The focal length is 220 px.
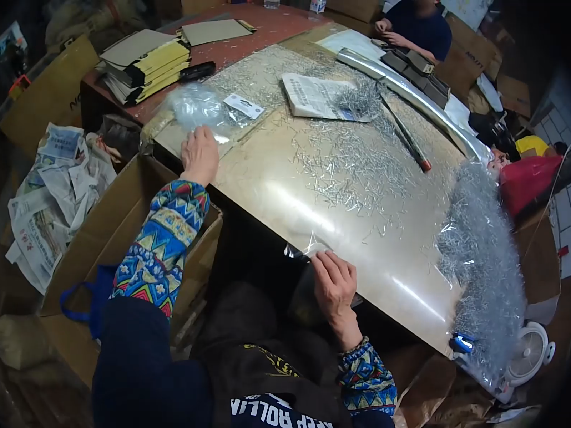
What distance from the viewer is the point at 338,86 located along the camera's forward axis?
600mm

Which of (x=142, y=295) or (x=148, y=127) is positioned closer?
(x=142, y=295)

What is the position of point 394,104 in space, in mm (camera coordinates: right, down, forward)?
(392, -384, 638)

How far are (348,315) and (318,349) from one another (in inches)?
9.67

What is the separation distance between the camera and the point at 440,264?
1.485 ft

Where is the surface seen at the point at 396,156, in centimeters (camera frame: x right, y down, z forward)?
(31.4, -16.3, 54.6)

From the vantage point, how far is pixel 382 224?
1.529ft

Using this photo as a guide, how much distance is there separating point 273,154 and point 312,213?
16.1cm

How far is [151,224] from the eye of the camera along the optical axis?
29.1 cm

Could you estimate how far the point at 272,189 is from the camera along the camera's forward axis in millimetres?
454

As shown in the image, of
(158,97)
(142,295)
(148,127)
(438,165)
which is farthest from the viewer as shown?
(438,165)

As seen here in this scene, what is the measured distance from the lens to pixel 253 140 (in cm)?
49.1

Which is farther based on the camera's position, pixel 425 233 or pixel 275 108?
pixel 275 108

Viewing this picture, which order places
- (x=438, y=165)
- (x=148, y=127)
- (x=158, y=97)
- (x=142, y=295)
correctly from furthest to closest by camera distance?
(x=438, y=165)
(x=158, y=97)
(x=148, y=127)
(x=142, y=295)

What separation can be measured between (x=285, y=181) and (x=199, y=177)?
18.0 centimetres

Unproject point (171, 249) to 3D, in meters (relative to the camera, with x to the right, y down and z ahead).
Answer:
(-0.165, 0.052, 0.287)

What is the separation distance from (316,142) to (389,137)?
0.791ft

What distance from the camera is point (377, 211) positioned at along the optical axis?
1.556 feet

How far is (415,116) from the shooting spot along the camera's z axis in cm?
64.0

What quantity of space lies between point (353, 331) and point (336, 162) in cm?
37.5

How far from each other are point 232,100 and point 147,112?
0.26 m

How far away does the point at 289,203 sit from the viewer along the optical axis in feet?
1.47

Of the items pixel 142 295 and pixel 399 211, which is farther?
pixel 399 211
